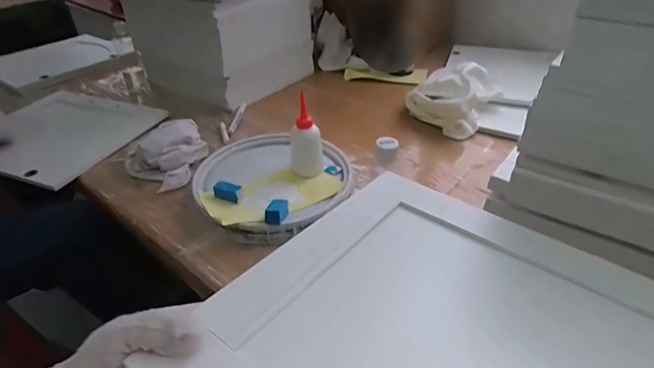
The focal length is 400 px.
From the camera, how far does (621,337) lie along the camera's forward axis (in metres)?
0.34

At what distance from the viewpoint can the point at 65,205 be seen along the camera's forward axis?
826 millimetres

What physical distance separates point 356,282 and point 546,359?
0.592 feet

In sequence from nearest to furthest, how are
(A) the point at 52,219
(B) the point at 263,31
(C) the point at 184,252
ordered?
1. (C) the point at 184,252
2. (A) the point at 52,219
3. (B) the point at 263,31

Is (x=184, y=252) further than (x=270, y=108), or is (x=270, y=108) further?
(x=270, y=108)

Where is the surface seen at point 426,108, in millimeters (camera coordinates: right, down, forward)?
(231, -176, 938)

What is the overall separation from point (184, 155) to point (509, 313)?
2.131 ft

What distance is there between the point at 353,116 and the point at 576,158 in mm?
758

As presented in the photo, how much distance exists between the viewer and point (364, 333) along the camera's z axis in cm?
37.9

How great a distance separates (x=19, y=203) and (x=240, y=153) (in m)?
0.47

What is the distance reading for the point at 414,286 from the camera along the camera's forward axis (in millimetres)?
386

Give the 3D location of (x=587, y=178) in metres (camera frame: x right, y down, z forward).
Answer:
(0.306, -0.006, 0.473)

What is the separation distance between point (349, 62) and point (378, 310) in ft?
3.21

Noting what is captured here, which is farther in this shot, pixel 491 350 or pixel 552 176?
pixel 552 176

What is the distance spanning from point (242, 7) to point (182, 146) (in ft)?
1.17

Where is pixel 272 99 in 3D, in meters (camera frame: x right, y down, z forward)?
(-0.147, -0.229, 1.085)

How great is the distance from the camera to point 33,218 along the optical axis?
833 mm

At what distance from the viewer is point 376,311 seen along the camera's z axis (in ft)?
1.25

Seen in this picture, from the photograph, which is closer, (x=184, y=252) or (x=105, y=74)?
(x=184, y=252)

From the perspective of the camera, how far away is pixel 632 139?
444mm

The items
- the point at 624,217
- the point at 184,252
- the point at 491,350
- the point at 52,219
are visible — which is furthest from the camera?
the point at 52,219

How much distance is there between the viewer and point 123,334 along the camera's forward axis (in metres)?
0.26

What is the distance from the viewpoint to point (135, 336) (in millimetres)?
254
